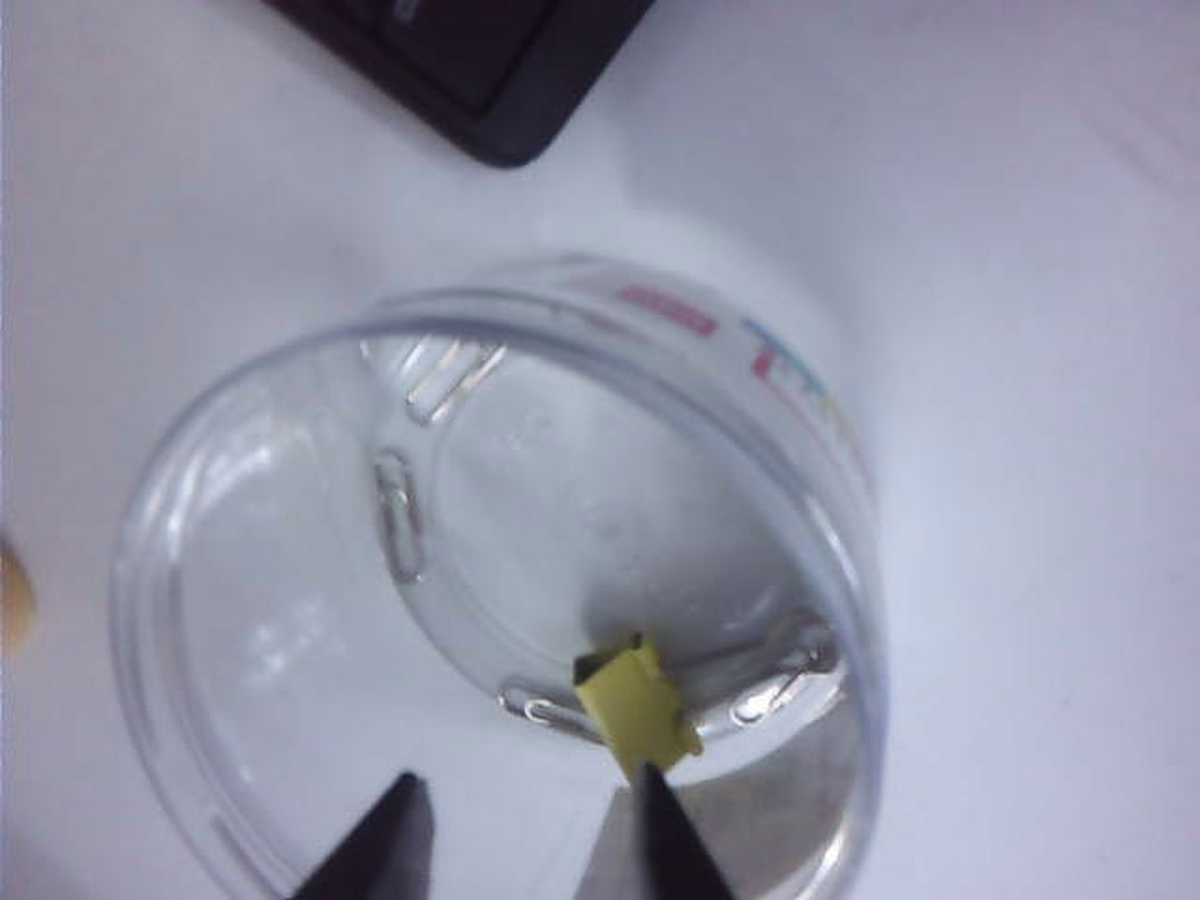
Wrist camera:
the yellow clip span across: 0.6 inches
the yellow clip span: 0.9 inches
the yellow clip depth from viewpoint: 6.2 inches
